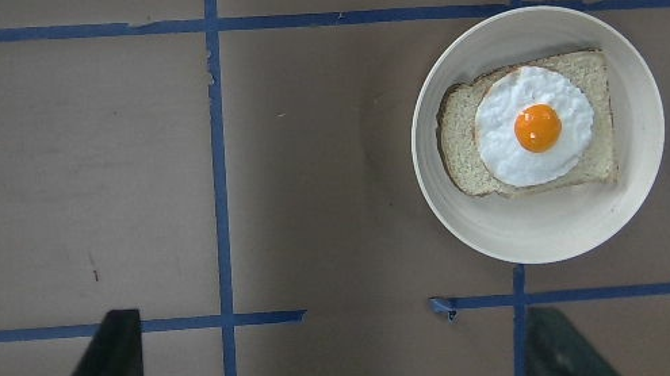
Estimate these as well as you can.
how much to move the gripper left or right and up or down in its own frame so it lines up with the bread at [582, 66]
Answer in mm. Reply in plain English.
Move 219 millimetres to the right and 46 millimetres up.
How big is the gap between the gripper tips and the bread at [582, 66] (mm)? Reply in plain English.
Close to 400 millimetres.
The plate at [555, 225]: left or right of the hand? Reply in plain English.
For the plate at [555, 225], it's right.
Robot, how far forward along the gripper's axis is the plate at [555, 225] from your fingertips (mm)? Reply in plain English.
337 millimetres or so.
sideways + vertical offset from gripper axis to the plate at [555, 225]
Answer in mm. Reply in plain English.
The in-plane displacement from the gripper axis to the plate at [555, 225] amounts to 207 millimetres to the right and 82 millimetres down.
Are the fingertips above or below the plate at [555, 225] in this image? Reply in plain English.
The fingertips appear below the plate at [555, 225] in the image.
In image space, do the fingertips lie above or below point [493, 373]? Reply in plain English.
In the photo, the fingertips are above point [493, 373].
